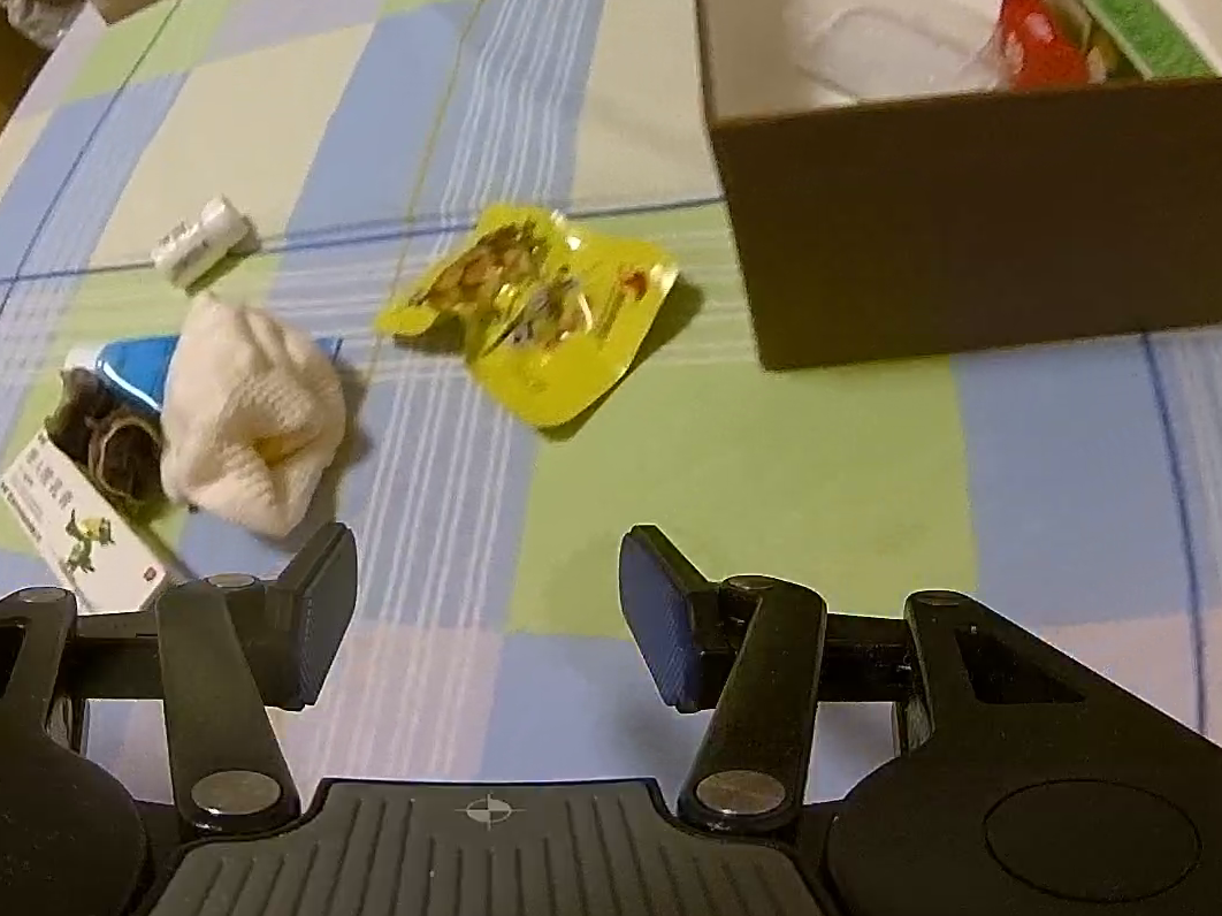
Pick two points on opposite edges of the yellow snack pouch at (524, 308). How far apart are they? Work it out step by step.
Physical span ≈ 7.1 cm
Opposite edges: (479, 381), (577, 227)
Span in the image = √((577 − 479)² + (381 − 227)²) = 183 px
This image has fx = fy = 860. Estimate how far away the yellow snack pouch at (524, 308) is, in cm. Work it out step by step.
Distance from the camera = focal length × physical span / span in the image = 860 × 7.1 / 183 = 33.4 cm
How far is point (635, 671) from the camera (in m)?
0.245
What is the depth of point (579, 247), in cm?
32.8
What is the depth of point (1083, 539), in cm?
21.2
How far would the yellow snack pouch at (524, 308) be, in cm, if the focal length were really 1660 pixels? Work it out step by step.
Distance from the camera = focal length × physical span / span in the image = 1660 × 7.1 / 183 = 64.4 cm
